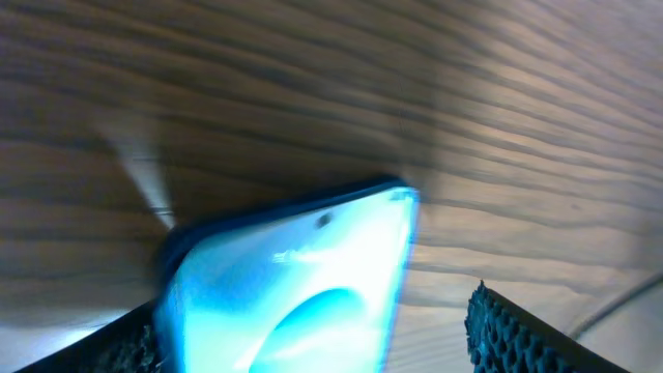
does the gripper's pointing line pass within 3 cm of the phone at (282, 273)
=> yes
